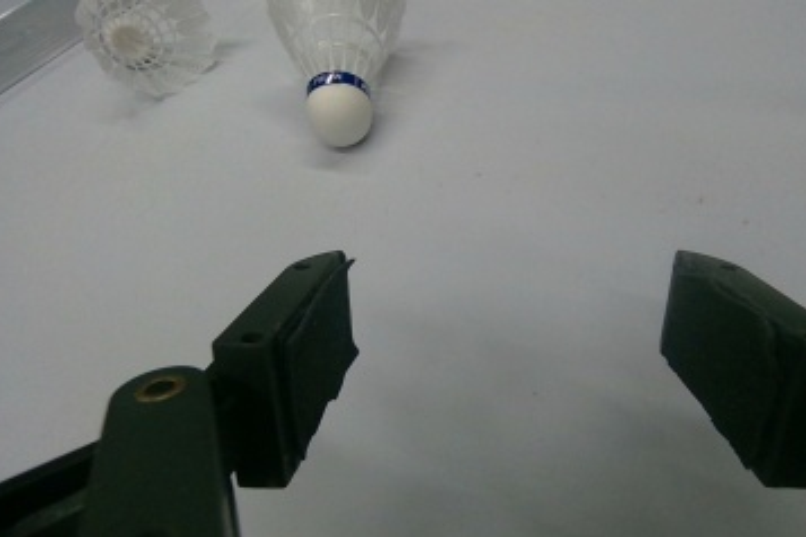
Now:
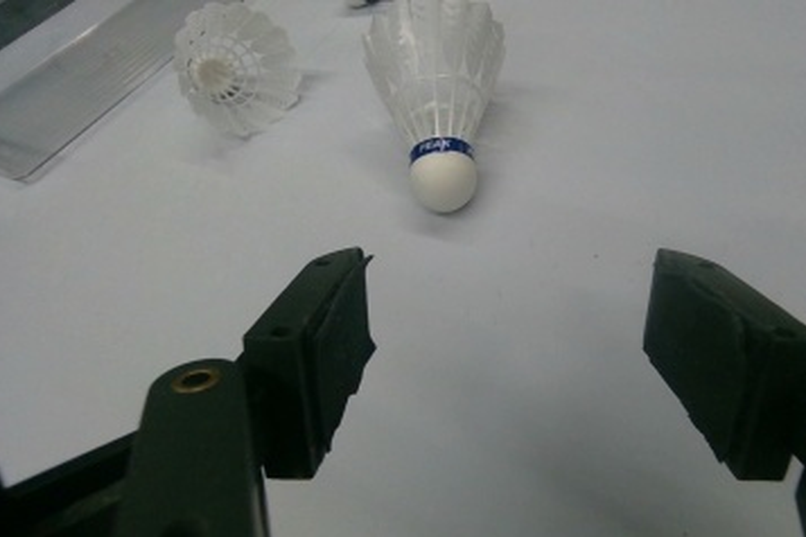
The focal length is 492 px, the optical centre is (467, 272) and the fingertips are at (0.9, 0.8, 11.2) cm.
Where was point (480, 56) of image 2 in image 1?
[375, 1]
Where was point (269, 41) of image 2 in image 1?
[184, 6]
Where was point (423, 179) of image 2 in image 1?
[317, 109]
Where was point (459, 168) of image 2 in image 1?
[353, 100]
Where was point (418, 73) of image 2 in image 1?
[312, 13]
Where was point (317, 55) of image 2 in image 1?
[239, 25]
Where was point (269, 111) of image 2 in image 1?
[185, 75]
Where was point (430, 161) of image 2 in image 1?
[323, 93]
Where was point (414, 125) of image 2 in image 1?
[309, 62]
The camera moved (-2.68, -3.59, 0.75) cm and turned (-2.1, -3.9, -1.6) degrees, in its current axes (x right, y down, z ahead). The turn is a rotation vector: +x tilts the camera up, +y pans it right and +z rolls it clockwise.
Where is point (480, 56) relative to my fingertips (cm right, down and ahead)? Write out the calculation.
In image 1: (375, 1)
Lens distortion: small
With the camera's turn undone = (375, 1) rotated by (2.1, 3.9, 1.6) degrees = (416, -22)
Parallax in y = -22 − 56 = -78 px
Pixels from centre = -22 − 272 = -294 px
Depth = (focal length × move down − pixels from centre × move ahead) / parallax = (492 × (-3.59) − (-294) × 0.75) / (-78) = (-1766.28 − (-220.5)) / (-78) = -1545.78 / (-78) = 19.8 cm
Right of the camera = (x − centre x) × depth / focal length = (480 − 467) × 19.8 / 492 = 0.5 cm
Down from the camera = (y − centre y) × depth / focal length = (56 − 272) × 19.8 / 492 = -8.7 cm
Offset = (right, down, depth) − fingertips = (0.5, -8.7, 19.8) − (0.9, 0.8, 11.2) = (-0.4, -9.5, 8.6) cm
Is that point where the fingertips would close? no
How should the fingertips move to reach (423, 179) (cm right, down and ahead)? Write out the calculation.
In image 1: (317, 109)
Lens distortion: small
With the camera's turn undone = (317, 109) rotated by (2.1, 3.9, 1.6) degrees = (356, 88)
Parallax in y = 88 − 179 = -91 px
Pixels from centre = 88 − 272 = -184 px
Depth = (focal length × move down − pixels from centre × move ahead) / parallax = (492 × (-3.59) − (-184) × 0.75) / (-91) = (-1766.28 − (-138)) / (-91) = -1628.28 / (-91) = 17.9 cm
Right of the camera = (x − centre x) × depth / focal length = (423 − 467) × 17.9 / 492 = -1.6 cm
Down from the camera = (y − centre y) × depth / focal length = (179 − 272) × 17.9 / 492 = -3.4 cm
Offset = (right, down, depth) − fingertips = (-1.6, -3.4, 17.9) − (0.9, 0.8, 11.2) = (-2.5, -4.2, 6.7) cm
Is that point where the fingertips would close? no
